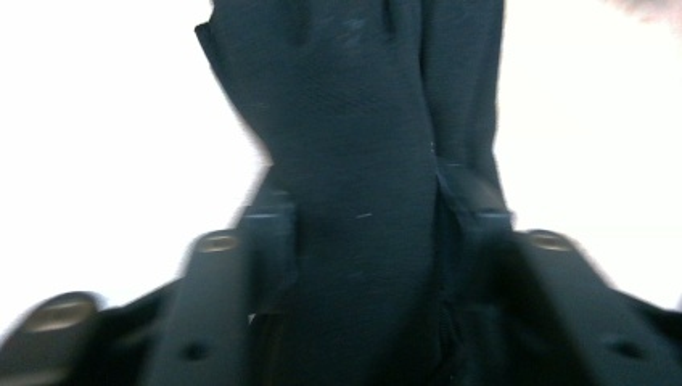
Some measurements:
How far does the point at (164, 95) lie from the point of view of this shot? Roughly is fine. Answer in a sentence.
From the look of it, the point at (164, 95) is 0.12 m from the camera.
Compare the point at (444, 180) with the point at (616, 47): which one is closer to the camera? Answer in a sentence.
Of the point at (444, 180) and the point at (616, 47), the shallower in depth is the point at (444, 180).
Under 0.069 m from the camera, the point at (266, 182)? True or false?
False
closer to camera: the point at (113, 65) or the point at (653, 66)? Answer in a sentence.
Between the point at (113, 65) and the point at (653, 66), the one more in the foreground is the point at (113, 65).
Report the depth value at the point at (211, 86). Roughly is fine. Answer in a sentence.
The camera sees the point at (211, 86) at a depth of 0.11 m.
